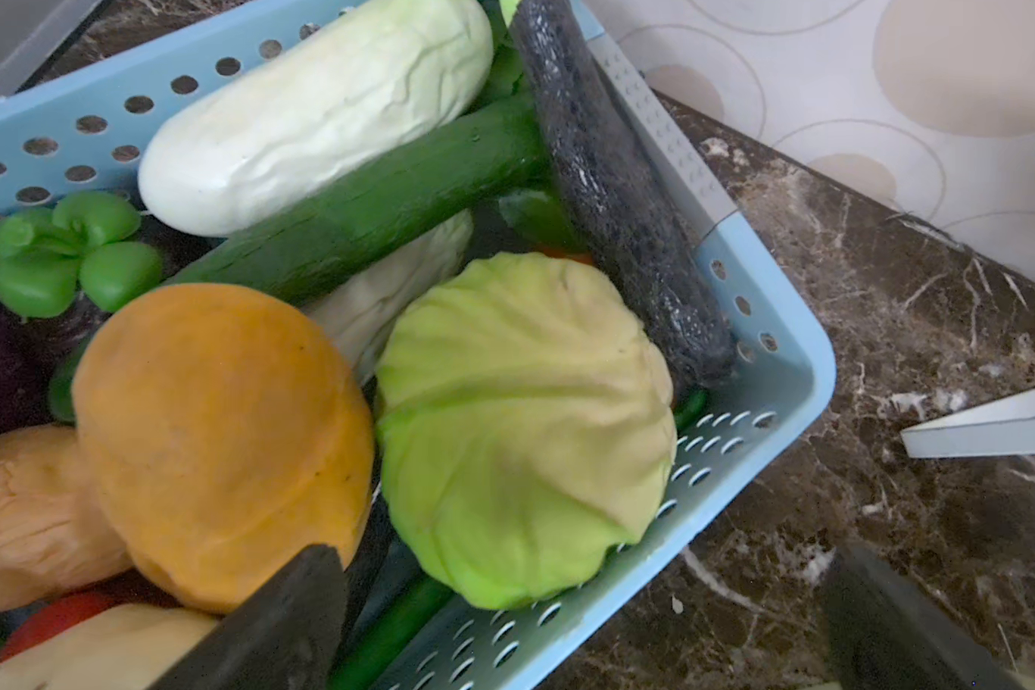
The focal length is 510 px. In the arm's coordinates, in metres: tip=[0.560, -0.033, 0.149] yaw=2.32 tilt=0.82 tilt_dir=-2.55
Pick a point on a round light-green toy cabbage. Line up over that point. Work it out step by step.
Round light-green toy cabbage: pixel (528, 435)
Where the gripper would land: (553, 556)
Offset right in the image ≈ -0.008 m
Offset up in the image ≈ 0.025 m
Image right, in the arm's axes = (cos(yaw), sin(yaw)) = (cos(2.32), sin(2.32)) = (-0.681, 0.732)
Image up, in the arm's axes = (-sin(yaw), cos(yaw)) = (-0.732, -0.681)
Move = offset right × image right + offset up × image up = -0.008 × (-0.681, 0.732) + 0.025 × (-0.732, -0.681) = (-0.013, -0.023) m
New position = tip + move = (0.560, -0.033) + (-0.013, -0.023) = (0.547, -0.056) m
Length of the move = √((-0.013)² + (-0.023)²) = 0.026 m
Lined up to begin with (within 0.02 m)? 0.026 ≥ 0.02, so no
